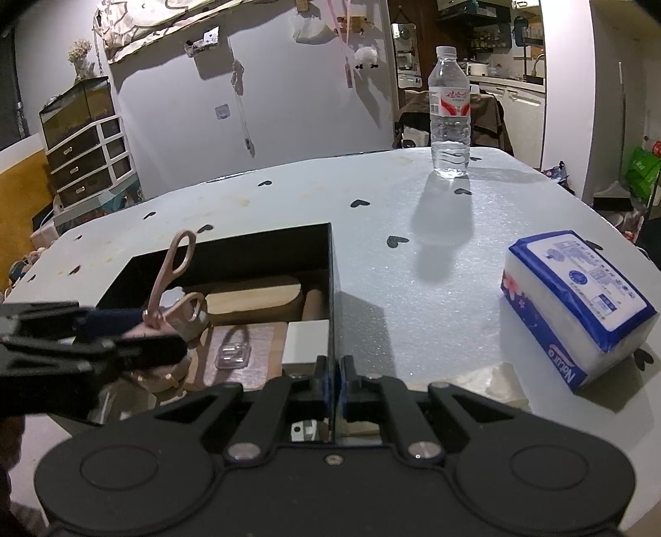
From the camera's viewpoint, the closer of the spot at pixel column 298, row 360 and the spot at pixel column 445, row 285 is the spot at pixel column 298, row 360.
The real-world distance between the spot at pixel column 298, row 360 and the spot at pixel column 425, row 51 is approximately 3.444 m.
The distance between the lens and the spot at pixel column 363, row 57 is 0.884 m.
